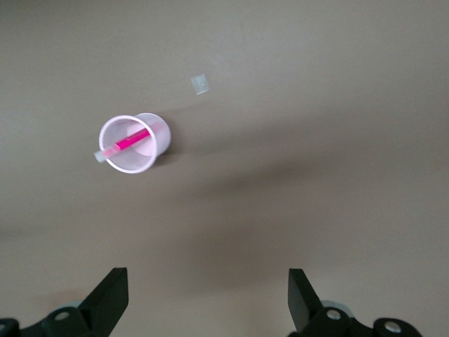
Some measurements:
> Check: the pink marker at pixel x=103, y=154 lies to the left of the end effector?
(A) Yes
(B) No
(A)
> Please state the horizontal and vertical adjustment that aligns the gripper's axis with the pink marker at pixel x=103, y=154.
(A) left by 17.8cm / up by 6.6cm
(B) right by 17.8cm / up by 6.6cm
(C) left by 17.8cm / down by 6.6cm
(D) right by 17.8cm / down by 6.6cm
(A)
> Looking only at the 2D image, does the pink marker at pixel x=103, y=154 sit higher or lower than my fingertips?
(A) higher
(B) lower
(A)
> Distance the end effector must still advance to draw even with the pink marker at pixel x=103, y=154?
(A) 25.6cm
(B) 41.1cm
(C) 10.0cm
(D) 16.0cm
(A)
